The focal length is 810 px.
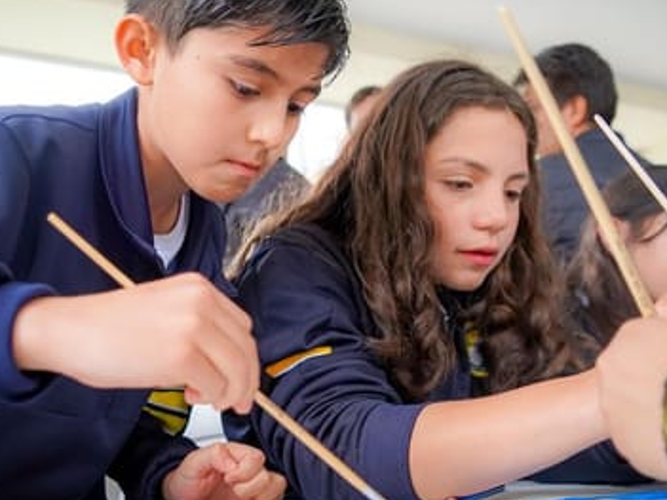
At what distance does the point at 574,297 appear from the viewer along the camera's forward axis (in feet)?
4.45

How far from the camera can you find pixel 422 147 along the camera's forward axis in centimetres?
89

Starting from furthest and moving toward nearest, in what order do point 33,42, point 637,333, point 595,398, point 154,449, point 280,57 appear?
point 33,42, point 154,449, point 280,57, point 595,398, point 637,333

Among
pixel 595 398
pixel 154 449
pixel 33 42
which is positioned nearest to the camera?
pixel 595 398

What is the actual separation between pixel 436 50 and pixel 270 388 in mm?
2854

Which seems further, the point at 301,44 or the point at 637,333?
the point at 301,44

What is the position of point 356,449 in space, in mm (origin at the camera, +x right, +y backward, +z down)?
(17, -616, 151)

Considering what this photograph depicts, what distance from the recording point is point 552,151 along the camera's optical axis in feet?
6.06

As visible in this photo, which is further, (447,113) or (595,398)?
(447,113)

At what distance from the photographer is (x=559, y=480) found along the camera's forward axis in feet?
2.89

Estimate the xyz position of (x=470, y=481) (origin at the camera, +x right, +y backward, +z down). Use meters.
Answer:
(0.10, -0.59, 0.17)

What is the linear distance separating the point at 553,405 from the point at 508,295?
1.29ft

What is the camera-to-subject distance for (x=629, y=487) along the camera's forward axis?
2.61ft

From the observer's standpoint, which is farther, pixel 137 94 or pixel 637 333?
pixel 137 94

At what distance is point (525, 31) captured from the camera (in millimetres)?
3273

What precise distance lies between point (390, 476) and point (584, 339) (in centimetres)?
58

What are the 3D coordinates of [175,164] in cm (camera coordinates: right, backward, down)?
(-14, -72, -8)

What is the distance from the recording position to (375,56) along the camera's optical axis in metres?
3.20

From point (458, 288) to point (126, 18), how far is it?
446mm

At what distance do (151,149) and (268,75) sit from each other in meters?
0.15

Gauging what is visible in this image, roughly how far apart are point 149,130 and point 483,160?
35 cm

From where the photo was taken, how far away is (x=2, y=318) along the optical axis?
16.4 inches

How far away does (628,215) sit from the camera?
1458 millimetres
